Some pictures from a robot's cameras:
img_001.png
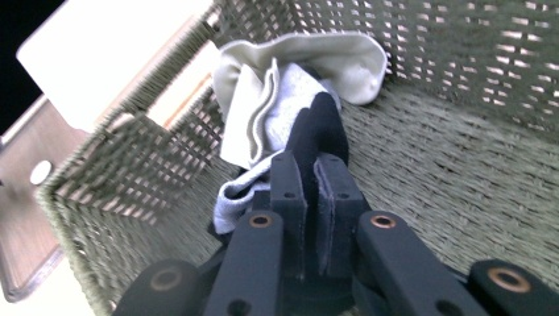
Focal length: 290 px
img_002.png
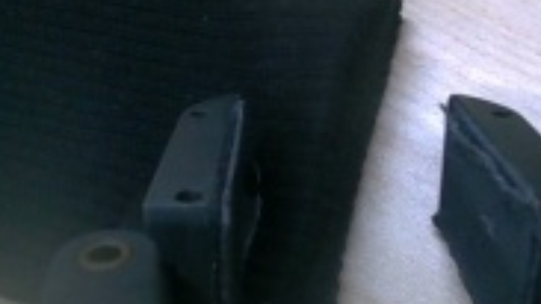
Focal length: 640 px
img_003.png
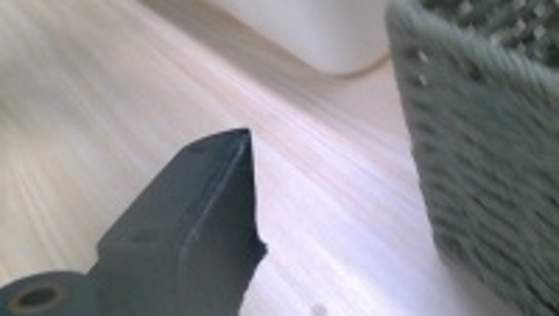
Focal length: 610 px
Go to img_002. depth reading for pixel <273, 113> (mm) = 103
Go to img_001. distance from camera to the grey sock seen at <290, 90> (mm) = 224
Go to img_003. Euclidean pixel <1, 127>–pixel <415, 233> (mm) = 262
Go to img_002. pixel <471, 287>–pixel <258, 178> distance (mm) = 35
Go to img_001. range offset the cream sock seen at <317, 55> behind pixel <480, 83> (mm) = 37
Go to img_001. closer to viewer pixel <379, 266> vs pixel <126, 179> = pixel <379, 266>
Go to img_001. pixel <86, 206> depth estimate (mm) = 215
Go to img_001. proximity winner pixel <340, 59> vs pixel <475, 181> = pixel <475, 181>
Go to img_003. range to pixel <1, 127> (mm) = 386
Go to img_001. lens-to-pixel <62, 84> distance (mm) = 354
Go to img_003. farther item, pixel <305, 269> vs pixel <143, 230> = pixel <305, 269>
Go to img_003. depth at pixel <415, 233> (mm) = 245
